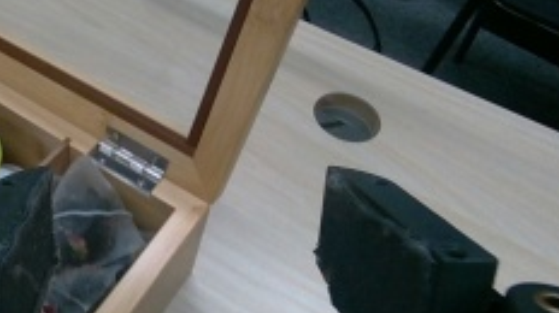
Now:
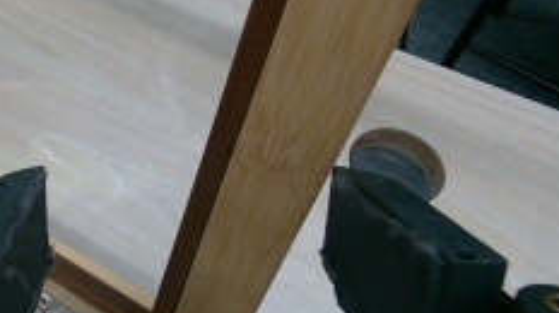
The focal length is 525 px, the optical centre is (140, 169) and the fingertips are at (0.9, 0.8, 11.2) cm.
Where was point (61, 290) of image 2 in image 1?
[128, 126]
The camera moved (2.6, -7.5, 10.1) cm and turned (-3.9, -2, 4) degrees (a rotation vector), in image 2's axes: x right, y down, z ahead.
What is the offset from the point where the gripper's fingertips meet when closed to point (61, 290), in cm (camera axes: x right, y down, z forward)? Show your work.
Same point in image 1: (128, 126)
Lens distortion: small
Without the rotation = (128, 126) rotated by (3.9, 2, -4) degrees = (142, 90)
Parallax in y = 90 - 290 = -200 px
Pixels from centre = 90 - 169 = -79 px
Depth = (focal length * move down - pixels from centre * move ahead) / parallax = (525 * (-7.5) - (-79) * 10.1) / (-200) = (-3937.5 - (-797.9)) / (-200) = -3139.6 / (-200) = 15.7 cm
Right of the camera = (x - centre x) * depth / focal length = (61 - 140) * 15.7 / 525 = -2.4 cm
Down from the camera = (y - centre y) * depth / focal length = (290 - 169) * 15.7 / 525 = 3.6 cm
Offset = (right, down, depth) - fingertips = (-2.4, 3.6, 15.7) - (0.9, 0.8, 11.2) = (-3.3, 2.8, 4.5) cm
If I closed now, would that point be between the fingertips? no
